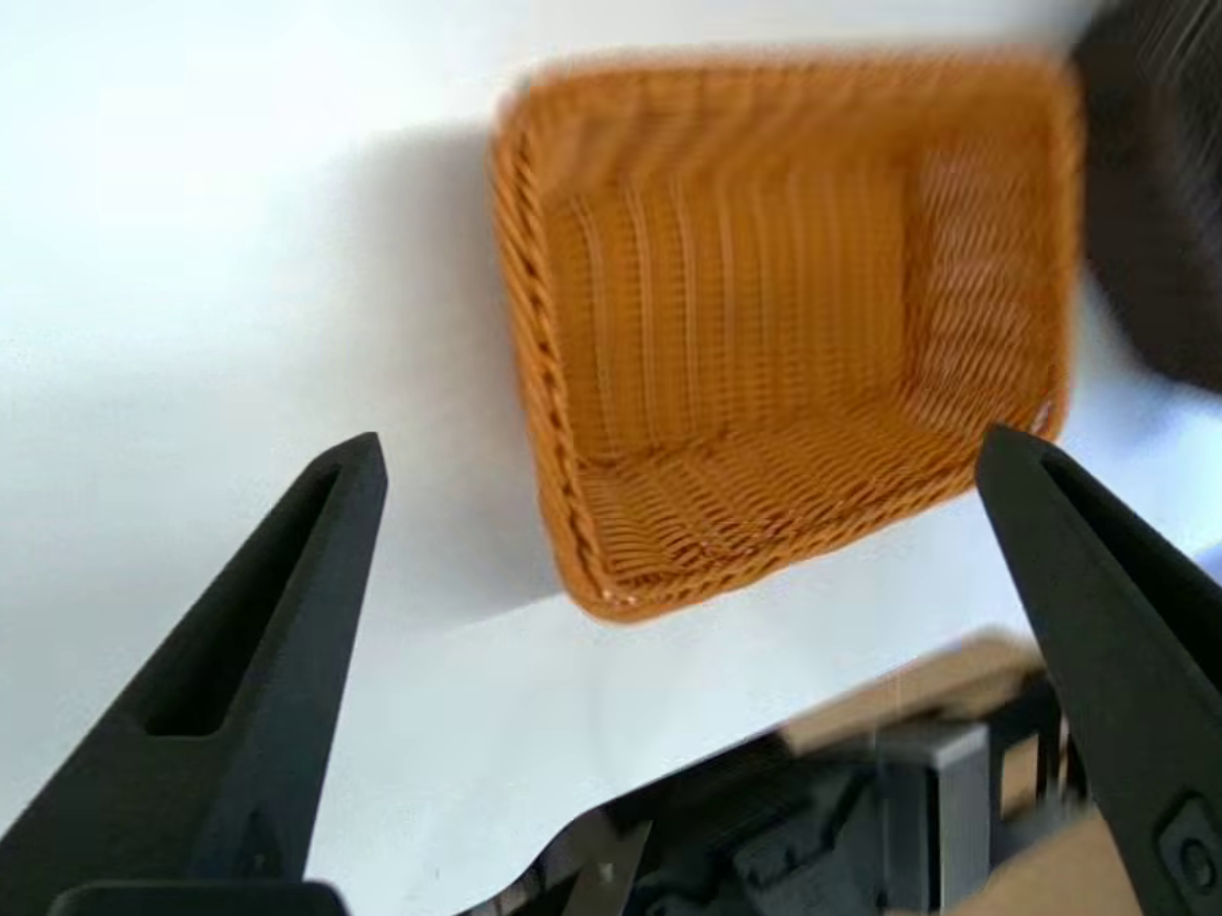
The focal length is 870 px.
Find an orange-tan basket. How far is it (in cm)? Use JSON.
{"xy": [787, 224], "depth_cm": 43.4}
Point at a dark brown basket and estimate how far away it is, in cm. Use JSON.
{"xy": [1201, 240], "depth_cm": 48.2}
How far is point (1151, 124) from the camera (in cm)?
45.4
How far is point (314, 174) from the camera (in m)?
0.333
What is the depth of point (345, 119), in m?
0.335
